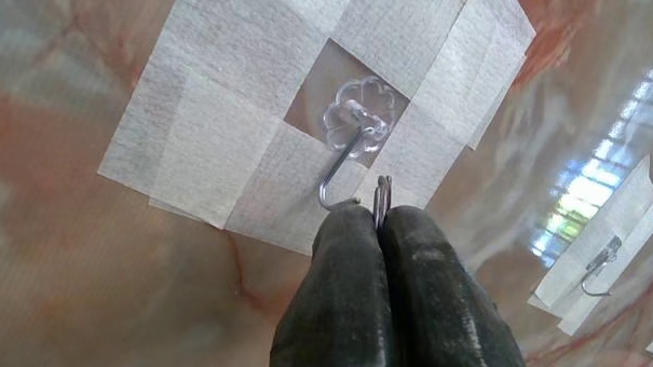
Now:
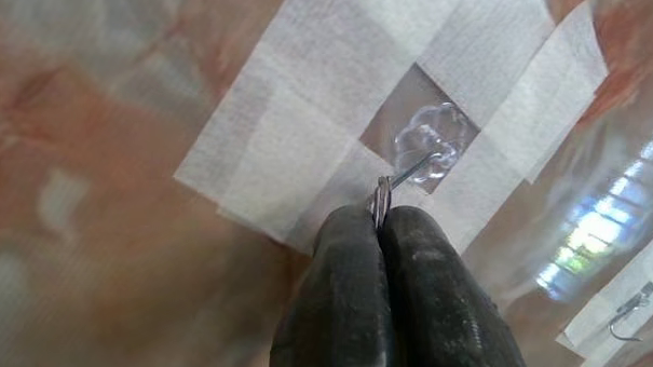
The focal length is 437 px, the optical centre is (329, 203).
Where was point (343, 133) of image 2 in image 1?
[267, 114]
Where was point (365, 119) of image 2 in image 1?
[287, 99]
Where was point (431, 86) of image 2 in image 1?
[350, 61]
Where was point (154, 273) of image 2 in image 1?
[94, 269]
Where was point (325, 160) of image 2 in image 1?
[252, 143]
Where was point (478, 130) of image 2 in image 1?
[407, 100]
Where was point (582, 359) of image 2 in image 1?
[558, 319]
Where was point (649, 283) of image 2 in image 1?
[615, 238]
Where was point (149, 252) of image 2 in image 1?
[85, 248]
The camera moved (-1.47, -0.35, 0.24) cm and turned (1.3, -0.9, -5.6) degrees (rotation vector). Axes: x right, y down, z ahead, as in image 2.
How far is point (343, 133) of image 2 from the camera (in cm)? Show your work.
In image 1: (267, 114)
Lens distortion: small
Without the rotation = (267, 114) rotated by (-1.3, 0.9, 5.6) degrees = (283, 119)
Parallax in x = 283 − 343 = -60 px
Pixels from centre = 283 − 329 = -46 px
Depth = (focal length × move right − pixels from centre × move ahead) / parallax = (437 × (-1.47) − (-46) × 0.24) / (-60) = (-642.39 − (-11.04)) / (-60) = -631.35 / (-60) = 10.5 cm
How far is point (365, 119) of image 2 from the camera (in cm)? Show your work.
In image 1: (287, 99)
Lens distortion: small
Without the rotation = (287, 99) rotated by (-1.3, 0.9, 5.6) degrees = (304, 106)
Parallax in x = 304 − 365 = -61 px
Pixels from centre = 304 − 329 = -25 px
Depth = (focal length × move right − pixels from centre × move ahead) / parallax = (437 × (-1.47) − (-25) × 0.24) / (-61) = (-642.39 − (-6)) / (-61) = -636.39 / (-61) = 10.4 cm
